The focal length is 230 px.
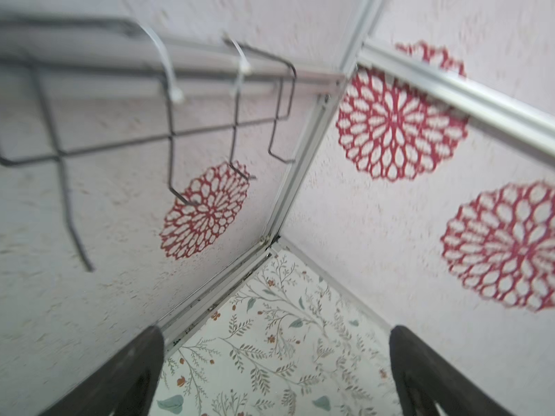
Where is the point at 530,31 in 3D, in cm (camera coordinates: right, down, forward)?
(29.9, -19.6, 27.2)

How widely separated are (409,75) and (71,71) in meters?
0.387

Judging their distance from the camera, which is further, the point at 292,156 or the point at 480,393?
the point at 292,156

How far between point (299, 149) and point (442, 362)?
434 millimetres

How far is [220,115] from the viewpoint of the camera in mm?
257

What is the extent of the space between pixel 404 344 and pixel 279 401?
0.347 m

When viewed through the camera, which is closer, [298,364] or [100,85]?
[100,85]

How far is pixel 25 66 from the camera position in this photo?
11.0 cm

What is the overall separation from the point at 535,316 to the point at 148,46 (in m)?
0.603

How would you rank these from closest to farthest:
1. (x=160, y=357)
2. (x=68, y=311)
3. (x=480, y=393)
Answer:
(x=480, y=393) → (x=160, y=357) → (x=68, y=311)

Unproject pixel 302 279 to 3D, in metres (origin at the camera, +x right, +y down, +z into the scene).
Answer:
(0.054, 0.150, 0.519)

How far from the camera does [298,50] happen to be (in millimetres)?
293

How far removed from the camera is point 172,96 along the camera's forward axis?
180mm

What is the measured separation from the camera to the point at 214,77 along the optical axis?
20.2cm

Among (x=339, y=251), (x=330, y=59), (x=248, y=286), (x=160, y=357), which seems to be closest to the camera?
(x=160, y=357)

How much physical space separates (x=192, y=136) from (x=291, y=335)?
1.164ft

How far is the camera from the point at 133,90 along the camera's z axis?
15.8cm

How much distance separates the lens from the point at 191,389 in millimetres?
325

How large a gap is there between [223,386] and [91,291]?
0.215 meters

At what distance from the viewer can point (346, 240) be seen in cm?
51.9

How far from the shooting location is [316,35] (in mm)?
306

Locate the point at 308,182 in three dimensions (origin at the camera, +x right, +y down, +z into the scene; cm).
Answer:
(6.9, -5.4, 52.0)
